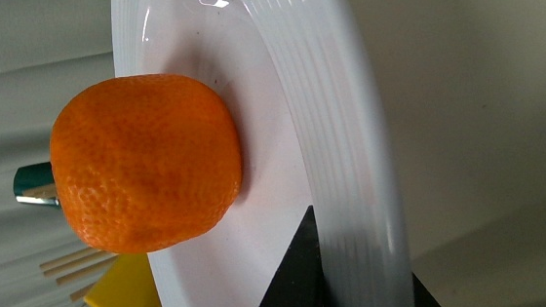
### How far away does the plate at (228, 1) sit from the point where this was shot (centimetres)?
13.4 centimetres

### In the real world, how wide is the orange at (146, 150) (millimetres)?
62 millimetres

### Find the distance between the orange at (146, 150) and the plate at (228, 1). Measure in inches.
2.3 inches

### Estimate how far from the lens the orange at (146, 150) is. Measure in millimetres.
121 millimetres

